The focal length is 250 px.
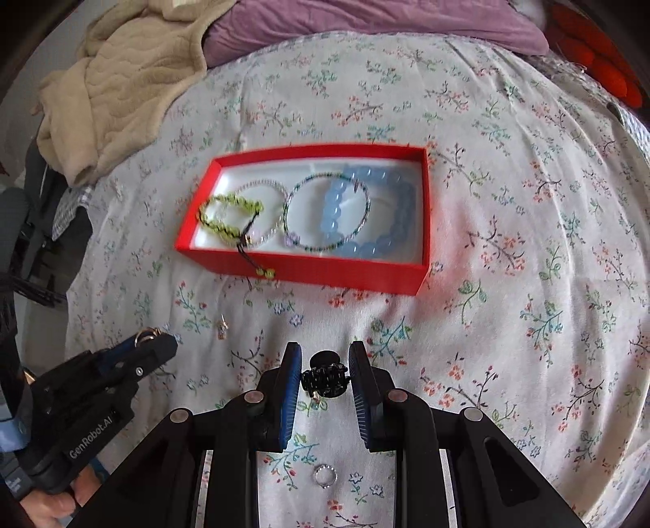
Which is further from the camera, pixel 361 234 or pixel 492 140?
pixel 492 140

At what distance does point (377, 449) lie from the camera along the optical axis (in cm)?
6.6

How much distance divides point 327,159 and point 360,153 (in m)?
0.027

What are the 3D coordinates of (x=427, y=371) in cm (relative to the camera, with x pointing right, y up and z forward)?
(6.7, -5.6, 15.0)

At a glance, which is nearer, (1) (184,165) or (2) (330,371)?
(2) (330,371)

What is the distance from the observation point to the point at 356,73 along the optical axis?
23.1 centimetres

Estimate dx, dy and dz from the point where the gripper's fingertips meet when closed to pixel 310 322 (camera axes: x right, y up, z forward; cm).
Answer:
(-1.2, 1.0, 5.1)

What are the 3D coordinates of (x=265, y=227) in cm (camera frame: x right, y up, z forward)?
(-4.5, 4.3, 17.9)

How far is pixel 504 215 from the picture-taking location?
17.0 centimetres

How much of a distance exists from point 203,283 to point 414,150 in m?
0.213

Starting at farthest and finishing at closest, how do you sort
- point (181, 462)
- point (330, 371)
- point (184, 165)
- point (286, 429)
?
1. point (184, 165)
2. point (330, 371)
3. point (286, 429)
4. point (181, 462)

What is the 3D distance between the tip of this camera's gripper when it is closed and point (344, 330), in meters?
0.047

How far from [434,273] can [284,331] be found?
11.9 centimetres

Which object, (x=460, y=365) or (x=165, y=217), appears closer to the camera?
(x=460, y=365)

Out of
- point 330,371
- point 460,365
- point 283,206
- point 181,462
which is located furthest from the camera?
point 283,206

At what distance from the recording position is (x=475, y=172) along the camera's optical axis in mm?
185

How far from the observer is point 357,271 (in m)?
0.145

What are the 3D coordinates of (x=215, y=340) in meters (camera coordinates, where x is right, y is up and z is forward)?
(-0.095, -0.048, 0.198)

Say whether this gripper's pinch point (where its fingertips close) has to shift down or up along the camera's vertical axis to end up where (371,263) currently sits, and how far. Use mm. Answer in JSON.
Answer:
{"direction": "up", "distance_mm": 48}

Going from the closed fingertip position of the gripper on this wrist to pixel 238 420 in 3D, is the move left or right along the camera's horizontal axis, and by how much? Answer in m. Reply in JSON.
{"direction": "left", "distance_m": 0.028}

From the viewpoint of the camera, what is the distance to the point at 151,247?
24.6cm

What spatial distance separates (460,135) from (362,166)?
0.133m

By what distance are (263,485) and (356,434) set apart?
87 mm

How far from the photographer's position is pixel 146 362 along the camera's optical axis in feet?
0.405

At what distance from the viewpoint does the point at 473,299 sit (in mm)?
155

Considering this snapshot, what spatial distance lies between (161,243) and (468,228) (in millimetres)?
313

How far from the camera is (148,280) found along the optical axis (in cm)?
23.0
